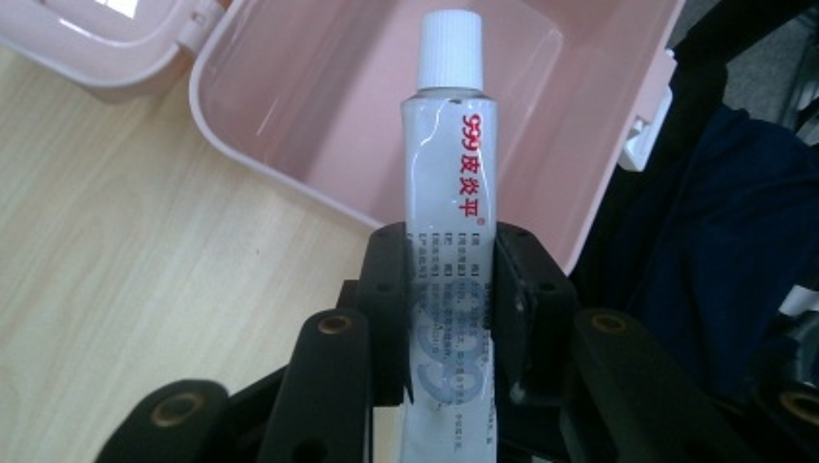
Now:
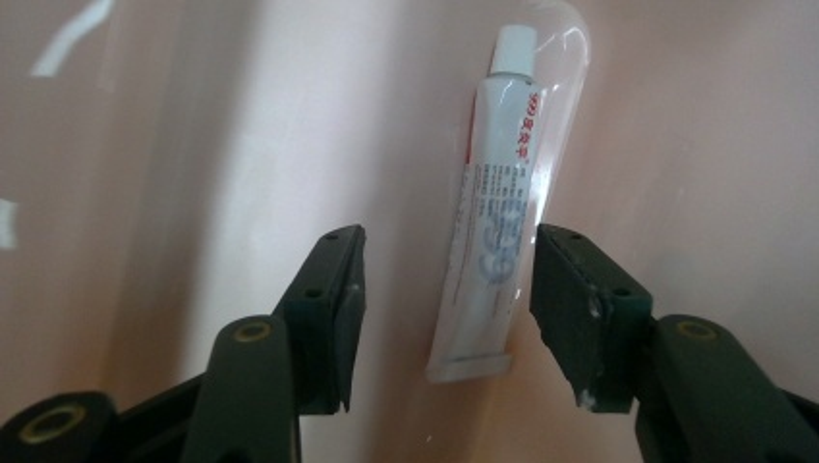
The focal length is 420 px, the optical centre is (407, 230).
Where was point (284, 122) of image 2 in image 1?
[400, 38]
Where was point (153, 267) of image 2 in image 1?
[323, 88]
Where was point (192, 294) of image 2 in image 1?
[336, 107]
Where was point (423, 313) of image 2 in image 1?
hidden
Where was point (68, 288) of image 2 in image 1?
[284, 85]
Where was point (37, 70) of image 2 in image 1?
out of view
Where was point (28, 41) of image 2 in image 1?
out of view
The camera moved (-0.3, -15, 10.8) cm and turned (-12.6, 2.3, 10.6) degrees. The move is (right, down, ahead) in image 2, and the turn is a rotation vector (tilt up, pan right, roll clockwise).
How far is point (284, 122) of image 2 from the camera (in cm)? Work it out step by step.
Match in image 1: (400, 38)
Lens distortion: small
Corrected for the turn = (400, 38) rotated by (12.6, -2.3, -10.6) degrees = (331, -82)
Shift in y = -82 − 122 = -204 px
Pixels from centre = -82 − 230 = -312 px
Depth = (focal length × move down − pixels from centre × move ahead) / shift = (420 × (-15) − (-312) × 10.8) / (-204) = (-6300 − (-3369.6)) / (-204) = -2930.4 / (-204) = 14.4 cm
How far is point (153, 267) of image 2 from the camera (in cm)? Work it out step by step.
Match in image 1: (323, 88)
Lens distortion: small
Corrected for the turn = (323, 88) rotated by (12.6, -2.3, -10.6) degrees = (259, -4)
Shift in y = -4 − 267 = -271 px
Pixels from centre = -4 − 230 = -234 px
Depth = (focal length × move down − pixels from centre × move ahead) / shift = (420 × (-15) − (-234) × 10.8) / (-271) = (-6300 − (-2527.2)) / (-271) = -3772.8 / (-271) = 13.9 cm
